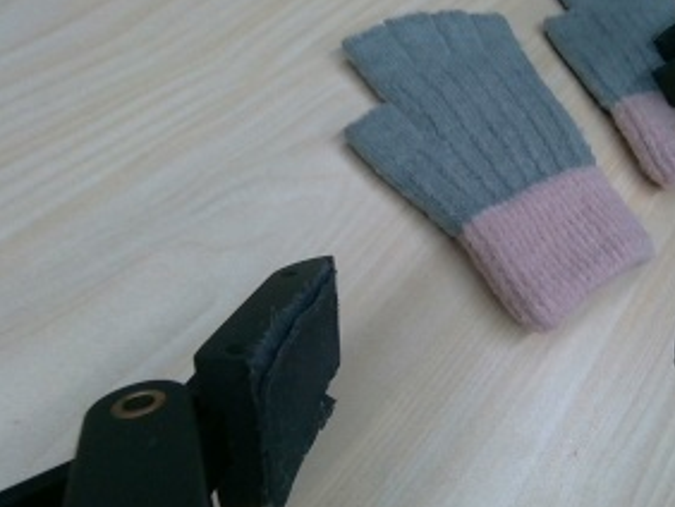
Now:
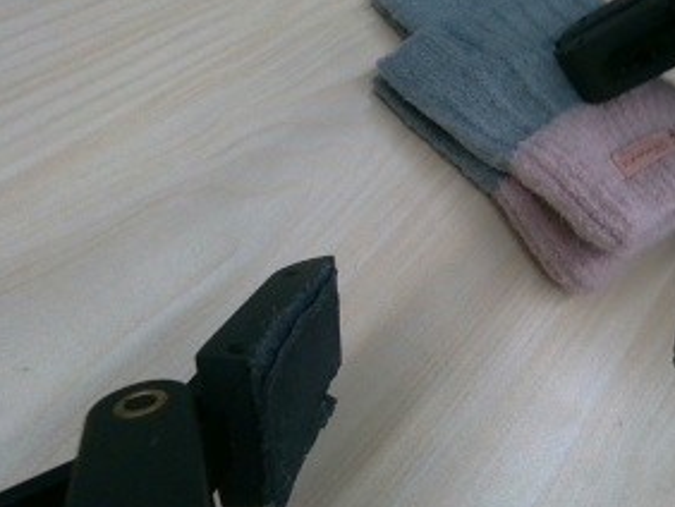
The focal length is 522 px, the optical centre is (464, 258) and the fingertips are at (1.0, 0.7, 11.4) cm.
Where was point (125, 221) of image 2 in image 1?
[110, 278]
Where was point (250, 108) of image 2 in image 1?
[227, 165]
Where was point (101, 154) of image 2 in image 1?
[87, 214]
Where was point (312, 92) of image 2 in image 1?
[286, 147]
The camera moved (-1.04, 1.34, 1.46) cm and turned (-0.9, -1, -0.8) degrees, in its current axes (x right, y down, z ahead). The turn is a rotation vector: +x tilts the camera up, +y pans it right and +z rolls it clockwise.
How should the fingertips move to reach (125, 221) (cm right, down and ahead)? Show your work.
In image 1: (110, 278)
Lens distortion: small
Corrected for the turn = (110, 278) rotated by (0.9, 1, 0.8) degrees = (123, 265)
Shift in y = 265 − 221 = 44 px
Pixels from centre = 265 − 258 = 7 px
Depth = (focal length × move down − pixels from centre × move ahead) ÷ shift = (522 × 1.34 − 7 × 1.46) ÷ 44 = (699.48 − 10.22) ÷ 44 = 689.26 ÷ 44 = 15.7 cm
Right of the camera = (x − centre x) × depth ÷ focal length = (125 − 464) × 15.7 ÷ 522 = -10.2 cm
Down from the camera = (y − centre y) × depth ÷ focal length = (221 − 258) × 15.7 ÷ 522 = -1.1 cm
From the fingertips = (right, down, depth) − fingertips = (-10.2, -1.1, 15.7) − (1.0, 0.7, 11.4) = (-11.2, -1.8, 4.3) cm
If I closed now, would that point be between the fingertips? no
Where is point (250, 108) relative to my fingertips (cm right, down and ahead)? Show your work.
In image 1: (227, 165)
Lens distortion: small
Corrected for the turn = (227, 165) rotated by (0.9, 1, 0.8) degrees = (239, 154)
Shift in y = 154 − 108 = 46 px
Pixels from centre = 154 − 258 = -104 px
Depth = (focal length × move down − pixels from centre × move ahead) ÷ shift = (522 × 1.34 − (-104) × 1.46) ÷ 46 = (699.48 − (-151.84)) ÷ 46 = 851.32 ÷ 46 = 18.5 cm
Right of the camera = (x − centre x) × depth ÷ focal length = (250 − 464) × 18.5 ÷ 522 = -7.6 cm
Down from the camera = (y − centre y) × depth ÷ focal length = (108 − 258) × 18.5 ÷ 522 = -5.3 cm
From the fingertips = (right, down, depth) − fingertips = (-7.6, -5.3, 18.5) − (1.0, 0.7, 11.4) = (-8.6, -6.0, 7.1) cm
If I closed now, would that point be between the fingertips? no
